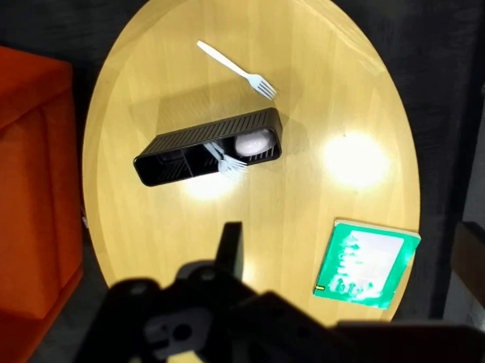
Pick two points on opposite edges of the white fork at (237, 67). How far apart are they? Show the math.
Physical size ≈ 15.2 cm
Edges: (205, 43), (274, 95)
Apparent size = √((274 − 205)² + (95 − 43)²) = 86 px
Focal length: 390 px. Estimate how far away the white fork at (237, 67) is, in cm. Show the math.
Distance from the camera = focal length × physical size ÷ apparent size = 390 × 15.2 ÷ 86 = 68.9 cm
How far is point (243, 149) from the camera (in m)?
0.711
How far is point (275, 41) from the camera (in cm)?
68.1
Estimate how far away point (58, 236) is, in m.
1.187
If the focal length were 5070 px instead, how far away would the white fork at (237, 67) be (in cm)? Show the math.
Distance from the camera = focal length × physical size ÷ apparent size = 5070 × 15.2 ÷ 86 = 896.1 cm
